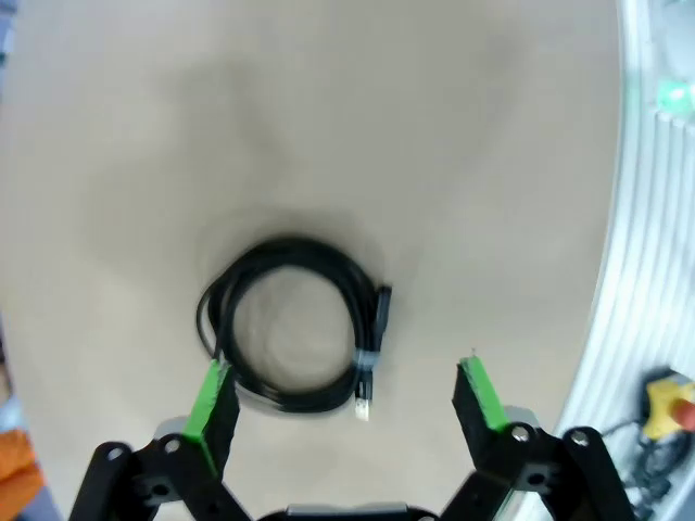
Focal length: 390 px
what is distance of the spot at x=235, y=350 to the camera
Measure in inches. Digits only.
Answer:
12
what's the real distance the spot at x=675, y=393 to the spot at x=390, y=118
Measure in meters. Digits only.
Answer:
0.53
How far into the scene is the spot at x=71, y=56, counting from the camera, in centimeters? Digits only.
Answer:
26
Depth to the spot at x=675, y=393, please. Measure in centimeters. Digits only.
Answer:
39
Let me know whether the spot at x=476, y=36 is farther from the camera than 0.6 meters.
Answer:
No.
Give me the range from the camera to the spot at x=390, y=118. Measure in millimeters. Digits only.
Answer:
264
